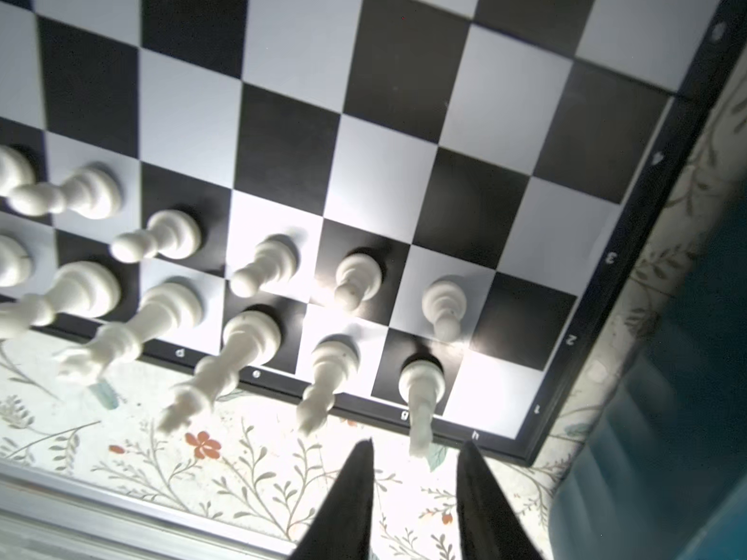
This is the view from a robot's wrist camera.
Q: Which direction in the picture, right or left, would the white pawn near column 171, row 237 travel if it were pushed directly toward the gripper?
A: right
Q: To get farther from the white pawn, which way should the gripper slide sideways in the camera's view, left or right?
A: right
